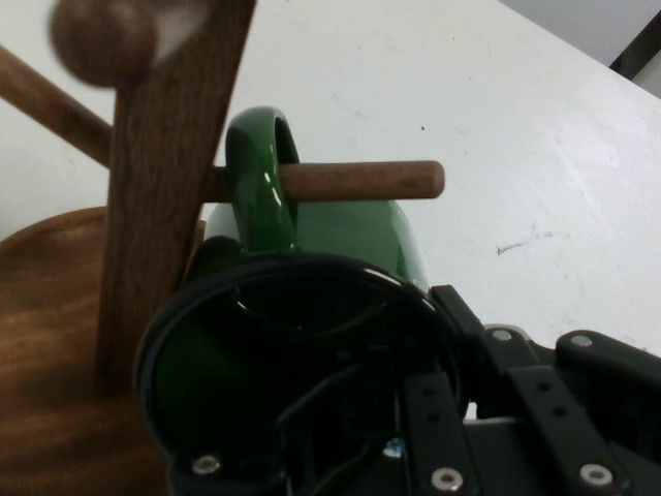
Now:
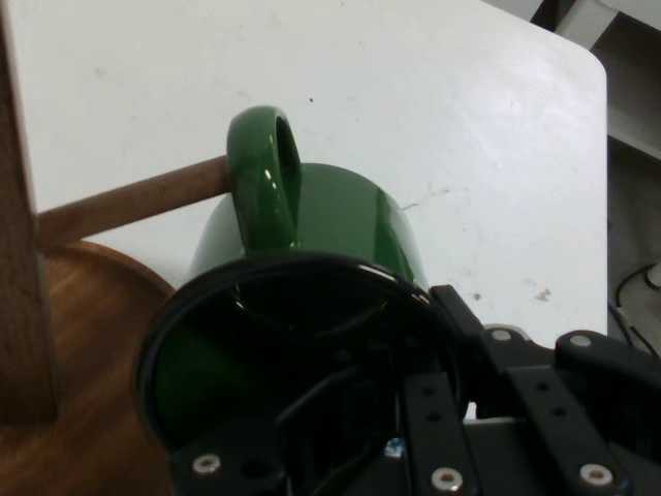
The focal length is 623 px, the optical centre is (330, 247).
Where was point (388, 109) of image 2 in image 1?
[495, 146]
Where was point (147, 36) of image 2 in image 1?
[273, 47]
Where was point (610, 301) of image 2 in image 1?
hidden
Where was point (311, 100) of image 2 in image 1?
[423, 128]
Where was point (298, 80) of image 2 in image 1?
[411, 107]
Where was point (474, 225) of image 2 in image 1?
[576, 273]
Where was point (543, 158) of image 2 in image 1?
[641, 215]
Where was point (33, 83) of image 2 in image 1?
hidden
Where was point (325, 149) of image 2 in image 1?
hidden
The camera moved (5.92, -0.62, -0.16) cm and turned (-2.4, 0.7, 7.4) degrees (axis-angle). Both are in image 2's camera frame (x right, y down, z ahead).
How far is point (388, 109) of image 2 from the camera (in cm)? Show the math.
Same point in image 1: (495, 146)
Lens distortion: small
Without the rotation = (495, 146) rotated by (2.4, -0.7, -7.4) degrees = (472, 99)
Parallax in x = 472 - 388 = 84 px
Pixels from centre = 472 - 330 = 142 px
Depth = (focal length · move right - pixels from centre · move ahead) / parallax = (623 · 5.92 - 142 · (-0.16)) / 84 = (3688.16 - (-22.72)) / 84 = 3710.88 / 84 = 44.2 cm
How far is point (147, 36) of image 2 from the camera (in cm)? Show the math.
Same point in image 1: (273, 47)
Lens distortion: small
Without the rotation = (273, 47) rotated by (2.4, -0.7, -7.4) degrees = (237, 27)
Parallax in x = 237 - 147 = 90 px
Pixels from centre = 237 - 330 = -93 px
Depth = (focal length · move right - pixels from centre · move ahead) / parallax = (623 · 5.92 - (-93) · (-0.16)) / 90 = (3688.16 - 14.88) / 90 = 3673.28 / 90 = 40.8 cm
